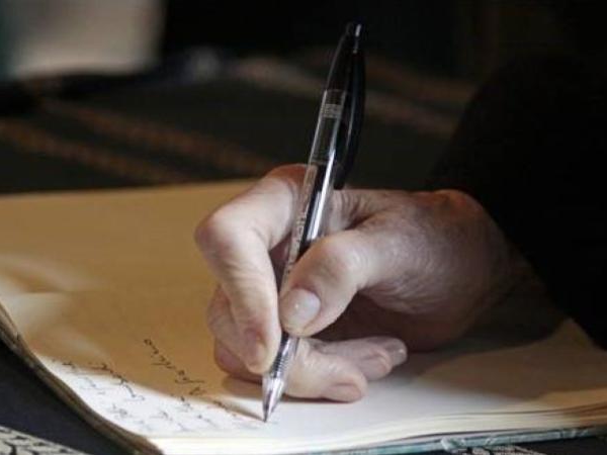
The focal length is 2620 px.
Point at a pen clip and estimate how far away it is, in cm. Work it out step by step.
Position in the image: (352, 116)
Opposite edges: (342, 187), (358, 35)
Size in pixels = sqrt((358 - 342)^2 + (187 - 35)^2) = 153 px
Physical size ≈ 5.2 cm
Depth = focal length * physical size / size in pixels = 2620 * 5.2 / 153 = 89.0 cm
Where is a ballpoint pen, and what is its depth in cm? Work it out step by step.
Position in the image: (323, 178)
Opposite edges: (265, 418), (359, 26)
Size in pixels = sqrt((359 - 265)^2 + (418 - 26)^2) = 403 px
Physical size ≈ 13.6 cm
Depth = focal length * physical size / size in pixels = 2620 * 13.6 / 403 = 88.4 cm
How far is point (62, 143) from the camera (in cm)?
126.2
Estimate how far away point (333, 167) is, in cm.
87.9
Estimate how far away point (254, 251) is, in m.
0.854
